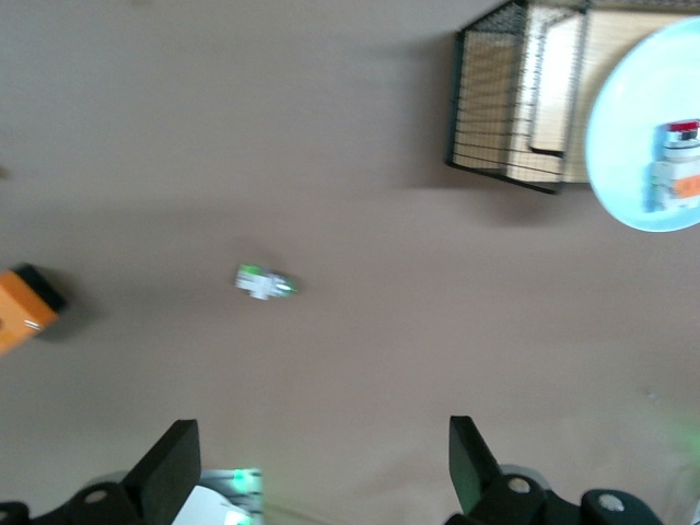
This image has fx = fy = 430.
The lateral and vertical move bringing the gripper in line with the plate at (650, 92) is 27.7 cm right and 20.0 cm up.
